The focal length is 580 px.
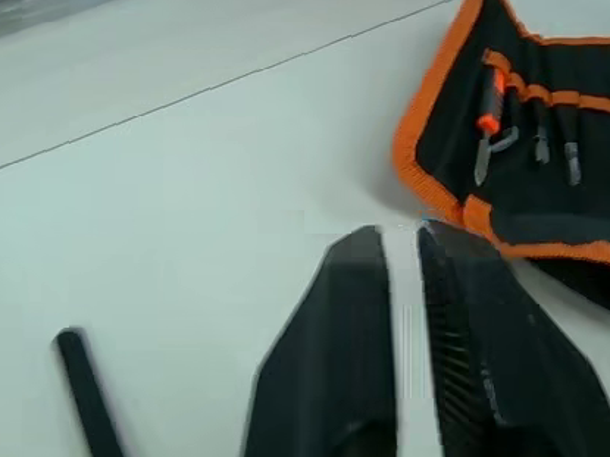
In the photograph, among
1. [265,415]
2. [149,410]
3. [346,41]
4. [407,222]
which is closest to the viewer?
[265,415]

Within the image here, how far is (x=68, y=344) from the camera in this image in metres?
0.185

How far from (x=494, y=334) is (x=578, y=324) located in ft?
0.475

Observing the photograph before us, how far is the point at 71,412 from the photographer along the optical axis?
173 mm

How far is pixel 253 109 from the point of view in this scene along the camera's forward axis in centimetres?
27.8

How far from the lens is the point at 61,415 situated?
17.2 centimetres

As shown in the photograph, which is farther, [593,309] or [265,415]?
[593,309]

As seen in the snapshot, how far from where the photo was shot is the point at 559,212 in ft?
0.728

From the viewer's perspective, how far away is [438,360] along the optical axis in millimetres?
78

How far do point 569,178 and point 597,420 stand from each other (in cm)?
19.9

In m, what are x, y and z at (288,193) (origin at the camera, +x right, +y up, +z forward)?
(-0.006, 0.015, 0.237)

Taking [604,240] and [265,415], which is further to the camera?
[604,240]

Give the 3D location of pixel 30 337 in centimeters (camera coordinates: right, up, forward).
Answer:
(-8.6, -3.4, 19.1)

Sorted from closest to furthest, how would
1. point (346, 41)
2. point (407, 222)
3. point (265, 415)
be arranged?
point (265, 415)
point (407, 222)
point (346, 41)

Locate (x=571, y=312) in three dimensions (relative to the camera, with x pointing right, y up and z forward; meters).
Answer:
(0.092, -0.029, 0.195)

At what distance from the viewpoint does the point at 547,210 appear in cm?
22.2

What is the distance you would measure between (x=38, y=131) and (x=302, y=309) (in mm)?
235

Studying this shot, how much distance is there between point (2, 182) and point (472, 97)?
0.662 ft

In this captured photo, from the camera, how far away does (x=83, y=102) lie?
0.285m

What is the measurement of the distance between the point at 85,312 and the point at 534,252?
15.1cm

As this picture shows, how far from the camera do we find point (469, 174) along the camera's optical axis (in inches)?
9.04

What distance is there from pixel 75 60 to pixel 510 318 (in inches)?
11.86
